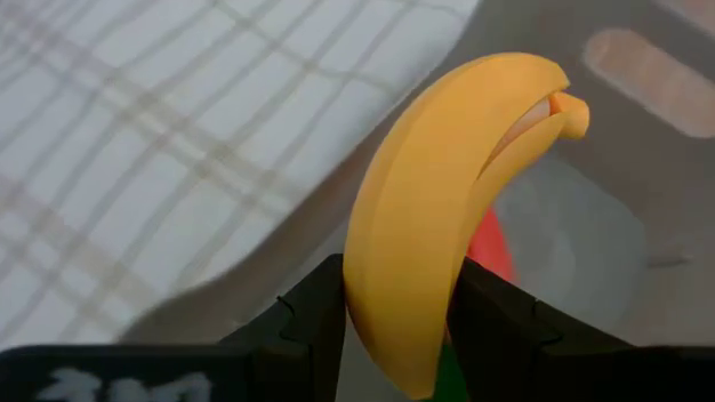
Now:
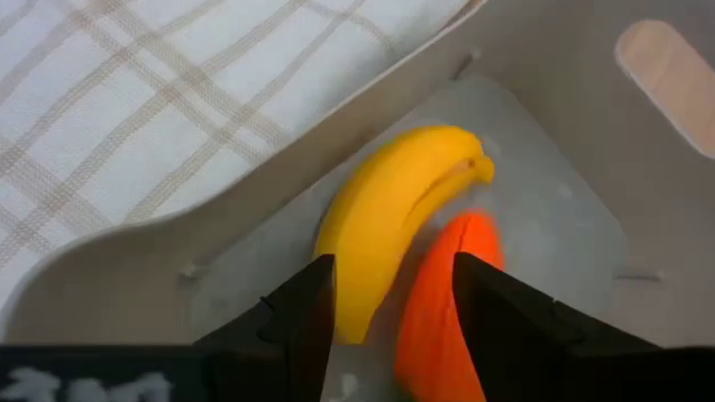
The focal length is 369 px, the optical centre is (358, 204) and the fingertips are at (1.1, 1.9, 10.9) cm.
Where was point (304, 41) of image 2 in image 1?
[316, 105]
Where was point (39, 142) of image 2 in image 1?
[97, 228]
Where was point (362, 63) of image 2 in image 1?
[370, 114]
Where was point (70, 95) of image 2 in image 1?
[118, 184]
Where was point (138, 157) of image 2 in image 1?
[178, 231]
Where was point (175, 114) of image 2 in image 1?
[206, 187]
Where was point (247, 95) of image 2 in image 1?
[268, 161]
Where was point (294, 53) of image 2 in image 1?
[307, 117]
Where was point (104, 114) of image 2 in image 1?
[147, 197]
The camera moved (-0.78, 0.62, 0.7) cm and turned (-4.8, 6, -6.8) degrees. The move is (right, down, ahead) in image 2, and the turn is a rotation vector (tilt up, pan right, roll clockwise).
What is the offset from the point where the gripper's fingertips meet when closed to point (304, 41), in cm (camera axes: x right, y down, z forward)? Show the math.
Match in image 1: (316, 105)
Lens distortion: small
Without the rotation = (316, 105) rotated by (4.8, -6, 6.8) degrees = (289, 62)
Disparity in y = 62 - 41 = 21 px
Pixels from centre = 62 - 204 = -142 px
Depth = (focal length * move down - pixels from centre * move ahead) / disparity = (369 * 0.62 - (-142) * 0.7) / 21 = (228.78 - (-99.4)) / 21 = 328.18 / 21 = 15.6 cm
Right of the camera = (x - centre x) * depth / focal length = (304 - 358) * 15.6 / 369 = -2.3 cm
Down from the camera = (y - centre y) * depth / focal length = (41 - 204) * 15.6 / 369 = -6.9 cm
Offset = (right, down, depth) - fingertips = (-2.3, -6.9, 15.6) - (1.1, 1.9, 10.9) = (-3.4, -8.8, 4.7) cm
Between the fingers? no
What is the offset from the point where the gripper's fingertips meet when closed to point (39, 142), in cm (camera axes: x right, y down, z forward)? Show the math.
Match in image 1: (97, 228)
Lens distortion: small, but the parallax is too slight for a reliable depth
Depth by eye: about 12.5 cm
Right of the camera = (x - centre x) * depth / focal length = (39 - 358) * 12.5 / 369 = -10.8 cm
Down from the camera = (y - centre y) * depth / focal length = (142 - 204) * 12.5 / 369 = -2.1 cm
Offset = (right, down, depth) - fingertips = (-10.8, -2.1, 12.5) - (1.1, 1.9, 10.9) = (-11.9, -4.0, 1.6) cm
Between the fingers? no
